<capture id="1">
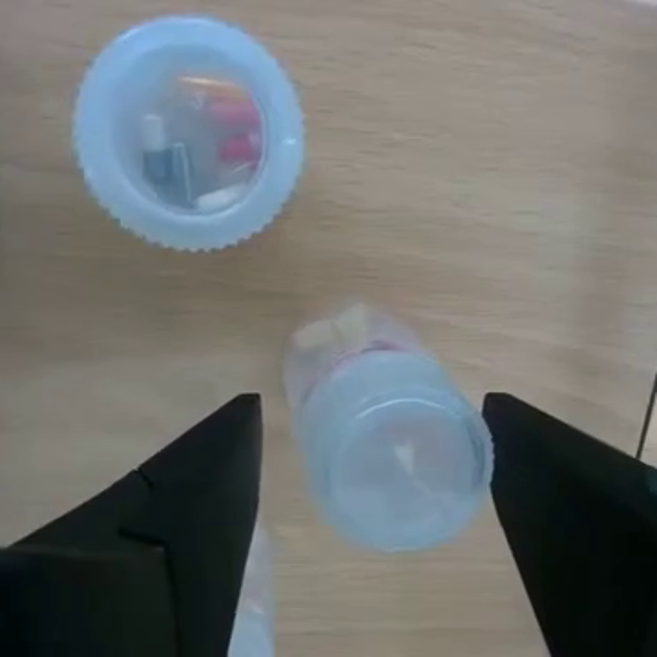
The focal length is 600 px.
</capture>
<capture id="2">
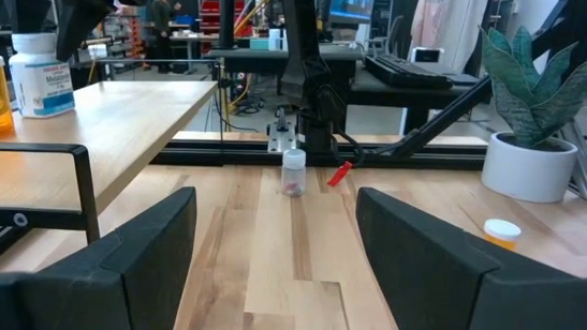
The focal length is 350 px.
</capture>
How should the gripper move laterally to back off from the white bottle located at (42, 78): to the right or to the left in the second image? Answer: Right.
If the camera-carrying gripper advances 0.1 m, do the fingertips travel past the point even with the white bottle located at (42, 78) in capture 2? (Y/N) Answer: N.
